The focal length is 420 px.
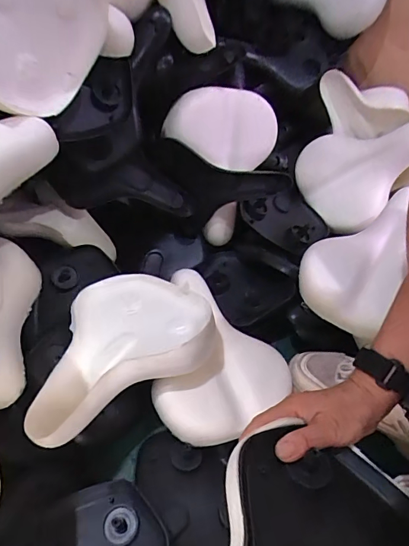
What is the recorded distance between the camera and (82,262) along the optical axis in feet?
2.097

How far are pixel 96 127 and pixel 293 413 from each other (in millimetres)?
441

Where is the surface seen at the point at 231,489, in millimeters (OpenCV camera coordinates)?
(22, 178, 348)

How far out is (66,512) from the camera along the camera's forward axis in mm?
485

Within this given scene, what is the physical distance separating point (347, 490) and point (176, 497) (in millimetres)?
236

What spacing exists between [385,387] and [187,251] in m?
0.423

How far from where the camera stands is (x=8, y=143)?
18.26 inches

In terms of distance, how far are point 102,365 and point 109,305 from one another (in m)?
0.097

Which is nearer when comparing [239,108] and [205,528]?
[205,528]

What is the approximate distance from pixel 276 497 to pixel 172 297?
0.308 m

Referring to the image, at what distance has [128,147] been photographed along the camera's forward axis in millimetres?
632

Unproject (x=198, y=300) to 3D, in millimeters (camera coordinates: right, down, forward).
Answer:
(-8, 37, 566)

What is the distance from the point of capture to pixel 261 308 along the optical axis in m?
0.641

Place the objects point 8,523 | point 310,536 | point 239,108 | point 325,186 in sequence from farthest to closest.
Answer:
1. point 325,186
2. point 239,108
3. point 8,523
4. point 310,536

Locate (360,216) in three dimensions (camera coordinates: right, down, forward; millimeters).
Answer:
(270, -98, 731)

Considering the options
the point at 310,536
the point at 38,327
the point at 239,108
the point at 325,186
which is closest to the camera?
the point at 310,536

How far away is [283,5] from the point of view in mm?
801

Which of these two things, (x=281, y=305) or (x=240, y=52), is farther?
(x=240, y=52)

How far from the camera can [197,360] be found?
505mm

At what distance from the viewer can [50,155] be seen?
1.623 ft

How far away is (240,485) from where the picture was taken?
34.4cm

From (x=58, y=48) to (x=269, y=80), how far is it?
0.402 meters

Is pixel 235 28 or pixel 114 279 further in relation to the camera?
pixel 235 28
